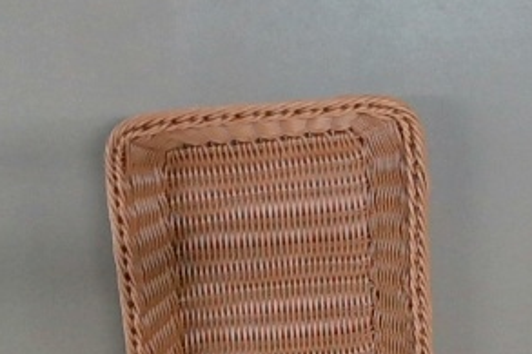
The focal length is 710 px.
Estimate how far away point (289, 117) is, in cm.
54.8
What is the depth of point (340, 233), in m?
0.605
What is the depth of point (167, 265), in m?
0.596
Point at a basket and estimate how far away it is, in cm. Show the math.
Location: (269, 222)
Edges: (125, 320), (427, 293)
Size in the image = √((427 - 125)² + (320 - 293)²) = 303 px
Actual size ≈ 24.0 cm
Depth = focal length · actual size / size in the image = 710 · 24.0 / 303 = 56.2 cm
